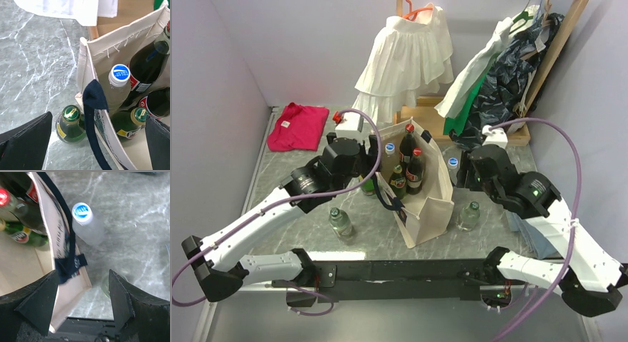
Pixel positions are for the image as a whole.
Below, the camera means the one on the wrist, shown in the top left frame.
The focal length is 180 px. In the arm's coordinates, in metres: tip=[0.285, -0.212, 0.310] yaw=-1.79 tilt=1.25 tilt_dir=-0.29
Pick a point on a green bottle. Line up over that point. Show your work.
Green bottle: at (126, 124)
Going straight down, the gripper lands at: (77, 147)
Error right in the picture ≈ 0.074 m
Error up in the picture ≈ 0.030 m
Picture right, in the arm's axes = (cos(yaw), sin(yaw)) = (cos(-1.79), sin(-1.79)) = (-0.217, -0.976)
Picture up, in the arm's axes = (-sin(yaw), cos(yaw)) = (0.976, -0.217)
Move = error right × picture right + error up × picture up = 0.074 × (-0.217, -0.976) + 0.030 × (0.976, -0.217) = (0.013, -0.079) m
New position = tip + move = (0.285, -0.212) + (0.013, -0.079) = (0.298, -0.291) m
Distance to move = √(0.013² + (-0.079)²) = 0.080 m
Lined up before the move (within 0.02 m)? 0.080 ≥ 0.02, so no
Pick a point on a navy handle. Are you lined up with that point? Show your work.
Navy handle: at (95, 96)
Going straight down, the gripper lands at: (77, 147)
Error right in the picture ≈ 0.002 m
Error up in the picture ≈ 0.035 m
Picture right, in the arm's axes = (cos(yaw), sin(yaw)) = (cos(-1.79), sin(-1.79)) = (-0.217, -0.976)
Picture up, in the arm's axes = (-sin(yaw), cos(yaw)) = (0.976, -0.217)
Move = error right × picture right + error up × picture up = 0.002 × (-0.217, -0.976) + 0.035 × (0.976, -0.217) = (0.034, -0.010) m
New position = tip + move = (0.285, -0.212) + (0.034, -0.010) = (0.319, -0.222) m
Distance to move = √(0.034² + (-0.010)²) = 0.035 m
Lined up (within 0.02 m)? 0.035 ≥ 0.02, so no
